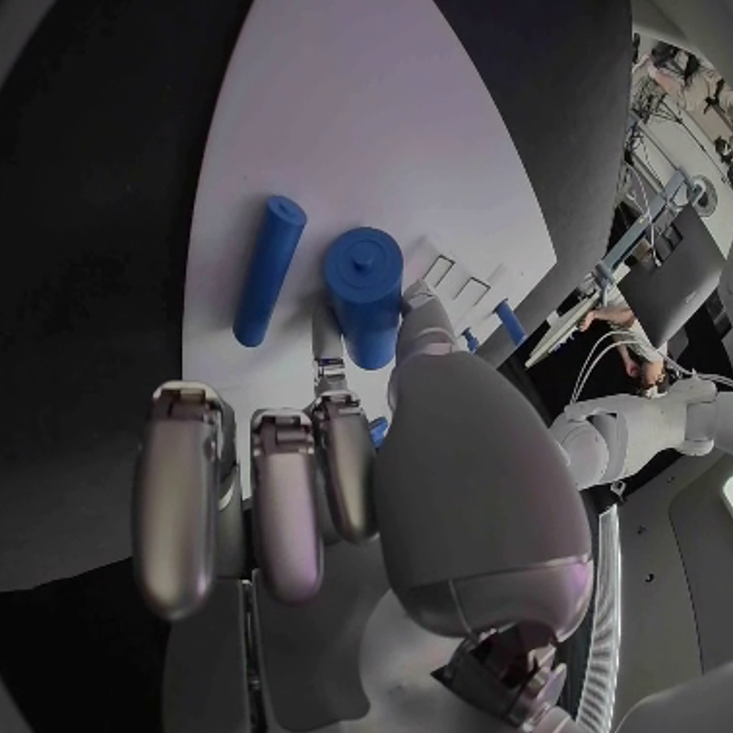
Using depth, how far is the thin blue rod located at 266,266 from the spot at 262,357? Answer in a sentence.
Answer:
The thin blue rod located at 266,266 and the spot at 262,357 are 6.5 centimeters apart.
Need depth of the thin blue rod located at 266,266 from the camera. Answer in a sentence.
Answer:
The camera is separated from the thin blue rod located at 266,266 by 8.2 centimeters.
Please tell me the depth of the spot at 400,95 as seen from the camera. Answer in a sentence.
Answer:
From the lens, the spot at 400,95 is about 7.4 centimeters away.
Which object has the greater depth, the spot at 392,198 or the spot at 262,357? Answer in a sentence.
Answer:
Given the spot at 392,198 and the spot at 262,357, the farther one from the lens is the spot at 262,357.
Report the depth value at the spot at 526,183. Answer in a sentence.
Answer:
Looking through the camera, the spot at 526,183 is about 14.2 centimeters away.
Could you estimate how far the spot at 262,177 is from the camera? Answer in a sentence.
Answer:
The spot at 262,177 appears at a camera distance of 7.3 centimeters.
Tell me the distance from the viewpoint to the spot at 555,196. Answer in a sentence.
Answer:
The camera sees the spot at 555,196 at a depth of 17.6 centimeters.
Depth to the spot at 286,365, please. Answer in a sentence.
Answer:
From where the picture was taken, the spot at 286,365 is about 15.5 centimeters away.
